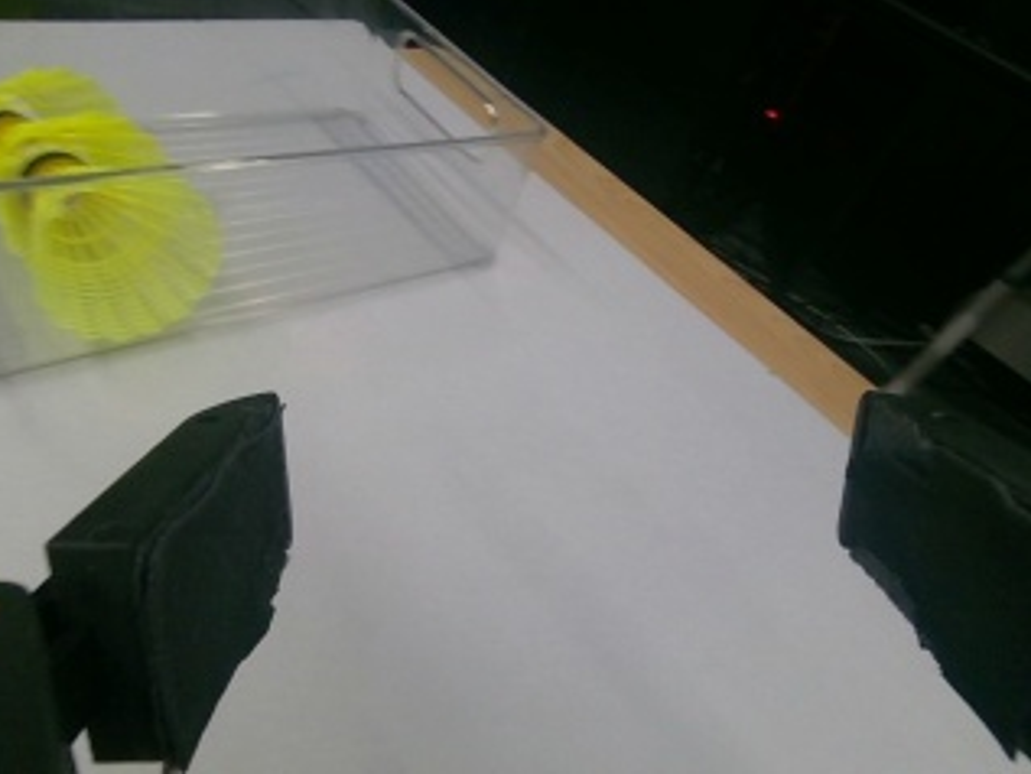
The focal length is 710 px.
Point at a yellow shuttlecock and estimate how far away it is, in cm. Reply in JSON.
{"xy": [118, 229], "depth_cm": 22.4}
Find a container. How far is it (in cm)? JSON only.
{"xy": [261, 82], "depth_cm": 39.2}
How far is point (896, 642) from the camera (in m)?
0.283
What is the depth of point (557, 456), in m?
0.296
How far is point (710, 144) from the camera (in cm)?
157.9
